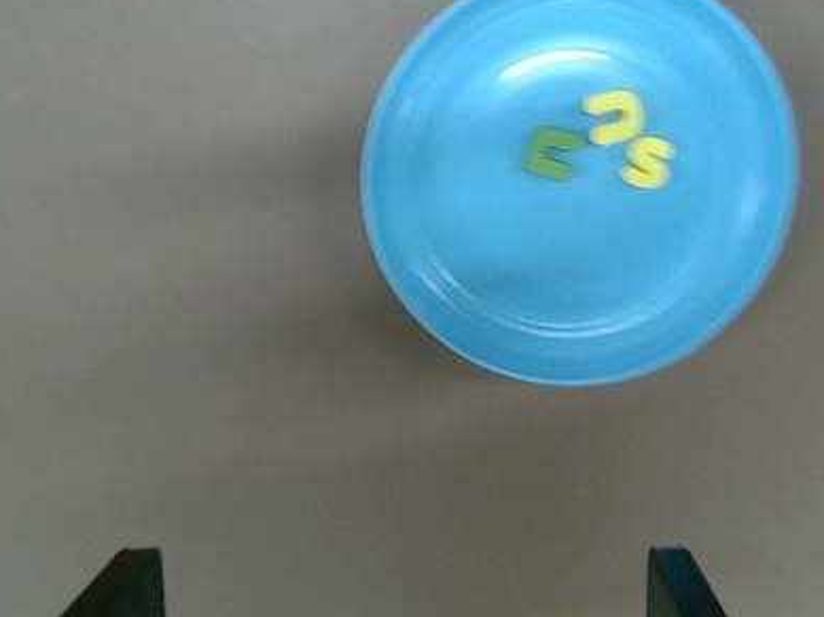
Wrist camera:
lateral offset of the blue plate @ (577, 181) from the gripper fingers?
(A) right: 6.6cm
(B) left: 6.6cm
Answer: (A)
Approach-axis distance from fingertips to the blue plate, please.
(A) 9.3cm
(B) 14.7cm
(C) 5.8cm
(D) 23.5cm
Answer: (D)
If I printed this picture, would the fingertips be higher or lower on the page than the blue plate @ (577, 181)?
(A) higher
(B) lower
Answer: (B)
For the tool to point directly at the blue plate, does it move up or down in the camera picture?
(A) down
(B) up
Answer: (B)
